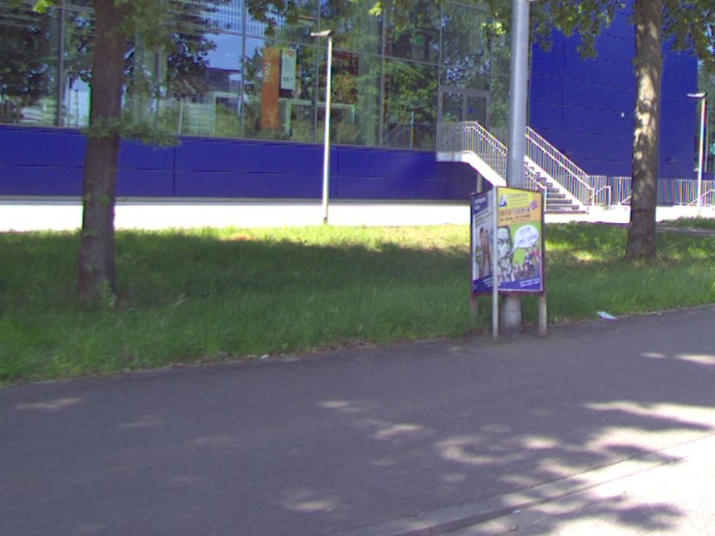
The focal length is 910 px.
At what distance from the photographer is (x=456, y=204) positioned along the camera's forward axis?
30.3m

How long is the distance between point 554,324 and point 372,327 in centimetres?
190

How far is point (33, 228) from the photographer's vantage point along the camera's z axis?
15047 mm

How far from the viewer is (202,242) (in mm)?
14131

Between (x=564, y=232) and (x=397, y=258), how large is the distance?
23.5 feet

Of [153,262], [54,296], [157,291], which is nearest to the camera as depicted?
[54,296]

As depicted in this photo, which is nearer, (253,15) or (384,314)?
(384,314)

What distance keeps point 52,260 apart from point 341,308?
19.5 feet

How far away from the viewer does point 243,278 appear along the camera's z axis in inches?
451

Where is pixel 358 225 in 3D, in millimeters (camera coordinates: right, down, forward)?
(43, -864, 19021)

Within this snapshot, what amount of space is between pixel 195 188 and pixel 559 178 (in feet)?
41.5

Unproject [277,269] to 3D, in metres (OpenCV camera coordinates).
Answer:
(-1.12, 0.01, 12.99)

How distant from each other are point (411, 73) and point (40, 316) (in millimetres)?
36419

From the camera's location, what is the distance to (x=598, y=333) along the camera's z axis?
8123 mm

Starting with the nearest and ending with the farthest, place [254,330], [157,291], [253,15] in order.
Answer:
1. [254,330]
2. [157,291]
3. [253,15]

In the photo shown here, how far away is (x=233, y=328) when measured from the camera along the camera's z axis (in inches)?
274

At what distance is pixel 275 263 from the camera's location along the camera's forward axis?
13231 mm

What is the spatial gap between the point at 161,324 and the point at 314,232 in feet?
34.7

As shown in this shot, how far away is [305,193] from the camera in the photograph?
28114mm

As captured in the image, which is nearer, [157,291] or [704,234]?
[157,291]

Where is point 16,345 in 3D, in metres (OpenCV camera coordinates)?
(-2.36, 0.50, 6.53)

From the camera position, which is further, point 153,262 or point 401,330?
point 153,262

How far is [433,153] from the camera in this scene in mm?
31426
